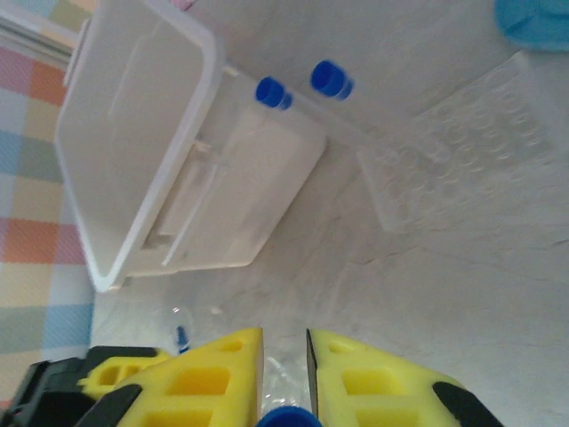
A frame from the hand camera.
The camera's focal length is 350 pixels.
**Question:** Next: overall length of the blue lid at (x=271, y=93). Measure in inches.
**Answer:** Around 0.8 inches, longest side.

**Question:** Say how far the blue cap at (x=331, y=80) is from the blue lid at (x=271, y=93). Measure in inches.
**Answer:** My estimate is 1.6 inches.

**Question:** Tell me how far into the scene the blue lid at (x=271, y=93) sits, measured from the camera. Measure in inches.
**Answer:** Looks like 7.7 inches.

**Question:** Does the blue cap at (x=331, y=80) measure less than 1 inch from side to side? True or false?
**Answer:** true

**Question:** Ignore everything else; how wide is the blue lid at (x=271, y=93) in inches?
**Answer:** The blue lid at (x=271, y=93): about 0.5 inches.

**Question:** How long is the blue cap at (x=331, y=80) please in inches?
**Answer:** Maybe 0.8 inches.

